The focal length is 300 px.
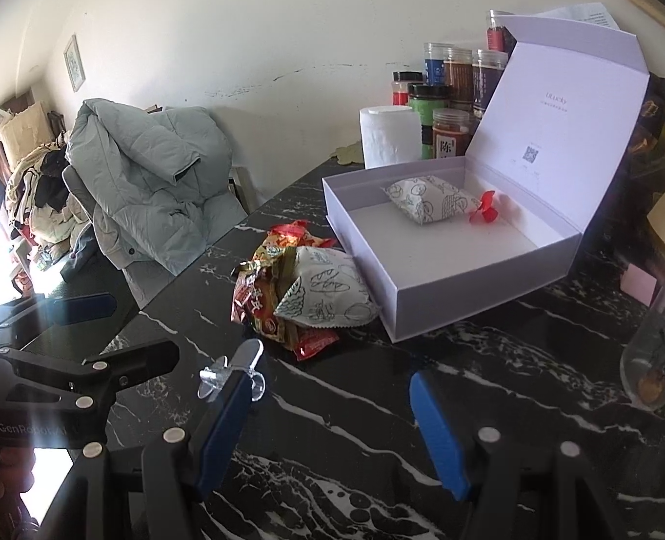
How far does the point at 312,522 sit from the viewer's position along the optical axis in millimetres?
138

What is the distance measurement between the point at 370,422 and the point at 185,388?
0.531 feet

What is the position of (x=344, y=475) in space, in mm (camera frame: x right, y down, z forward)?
(8, 133, 162)

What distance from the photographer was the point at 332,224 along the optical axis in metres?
0.373

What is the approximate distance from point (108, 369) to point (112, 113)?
0.900m

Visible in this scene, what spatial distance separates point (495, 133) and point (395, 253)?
236 millimetres

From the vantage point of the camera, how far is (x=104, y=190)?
58.3 centimetres

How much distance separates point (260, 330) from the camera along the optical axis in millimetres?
241

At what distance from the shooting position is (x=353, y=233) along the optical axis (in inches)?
11.16

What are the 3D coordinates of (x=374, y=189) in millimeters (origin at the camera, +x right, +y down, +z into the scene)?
(57, -110, 396)

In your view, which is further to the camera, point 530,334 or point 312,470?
point 530,334

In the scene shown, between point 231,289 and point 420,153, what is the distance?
0.309 m

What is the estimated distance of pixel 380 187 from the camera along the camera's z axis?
0.395 metres

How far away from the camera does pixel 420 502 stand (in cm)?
13.9

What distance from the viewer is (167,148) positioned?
27.29 inches

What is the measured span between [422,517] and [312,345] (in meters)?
0.158

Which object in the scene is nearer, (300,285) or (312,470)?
(312,470)

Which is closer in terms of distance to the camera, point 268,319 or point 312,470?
point 312,470

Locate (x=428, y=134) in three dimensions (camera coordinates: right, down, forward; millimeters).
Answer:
(161, -232, 455)

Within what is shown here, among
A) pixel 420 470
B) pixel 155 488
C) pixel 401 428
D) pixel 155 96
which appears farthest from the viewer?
pixel 155 96

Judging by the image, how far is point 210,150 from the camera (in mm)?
807

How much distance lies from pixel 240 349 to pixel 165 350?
10.1 centimetres

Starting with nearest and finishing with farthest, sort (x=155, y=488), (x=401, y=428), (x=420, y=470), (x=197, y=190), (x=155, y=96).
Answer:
(x=155, y=488), (x=420, y=470), (x=401, y=428), (x=197, y=190), (x=155, y=96)
